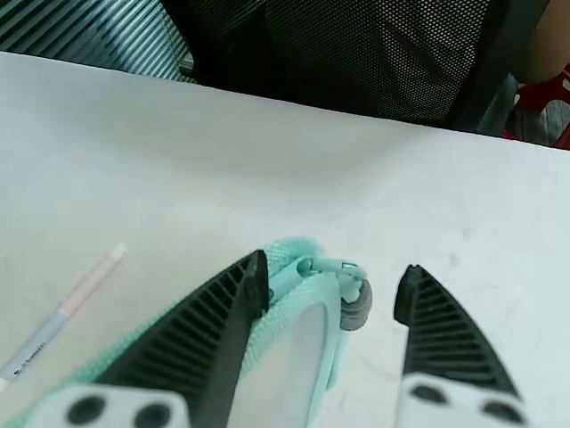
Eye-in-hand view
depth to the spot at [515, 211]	12.1 inches
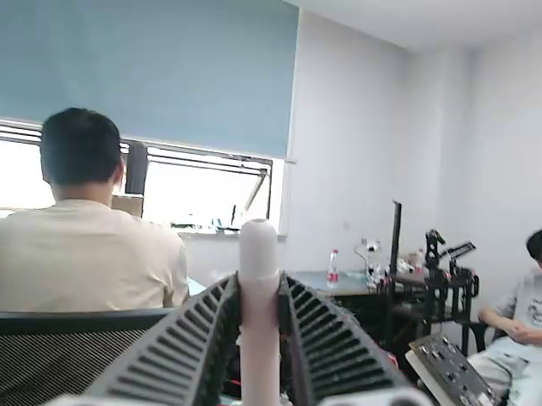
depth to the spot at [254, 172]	102.0 inches
